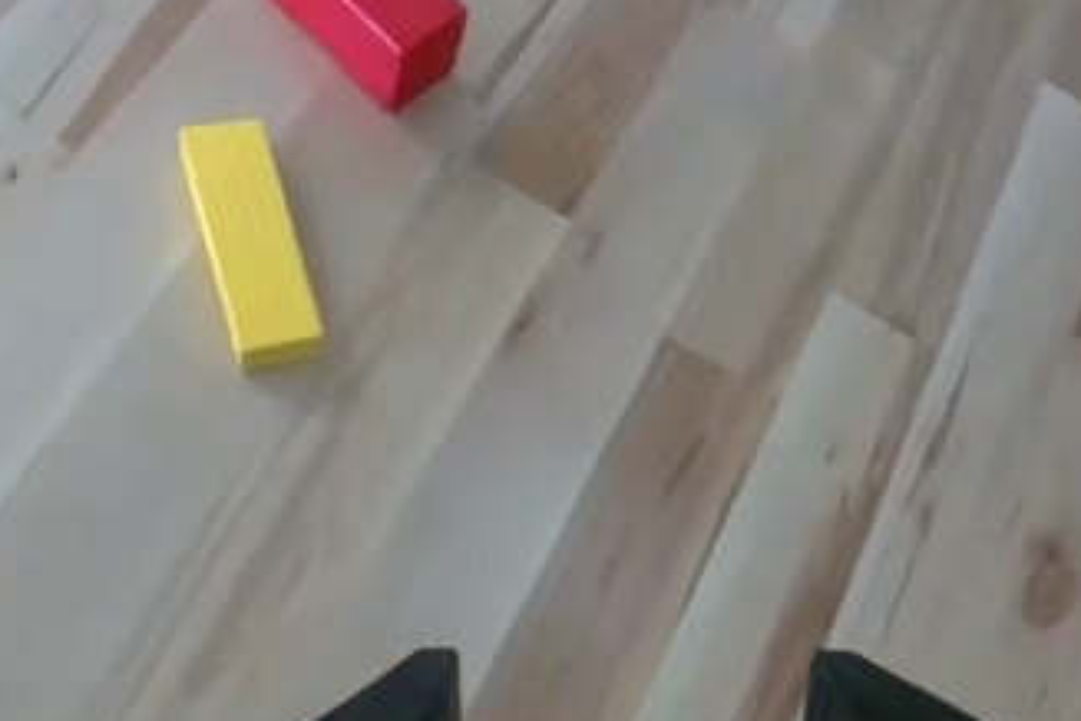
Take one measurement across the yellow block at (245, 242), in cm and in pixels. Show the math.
Physical size ≈ 2.4 cm
Edge pixels: (210, 252), (293, 229)
Size in pixels = √((293 - 210)² + (252 - 229)²) = 86 px
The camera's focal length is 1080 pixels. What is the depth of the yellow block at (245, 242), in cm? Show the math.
Depth = focal length · physical size / size in pixels = 1080 · 2.4 / 86 = 30.1 cm
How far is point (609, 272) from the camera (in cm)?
35.0
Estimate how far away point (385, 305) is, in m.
0.326
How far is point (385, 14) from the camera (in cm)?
32.2
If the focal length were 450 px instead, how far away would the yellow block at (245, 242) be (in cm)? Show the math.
Depth = focal length · physical size / size in pixels = 450 · 2.4 / 86 = 12.6 cm
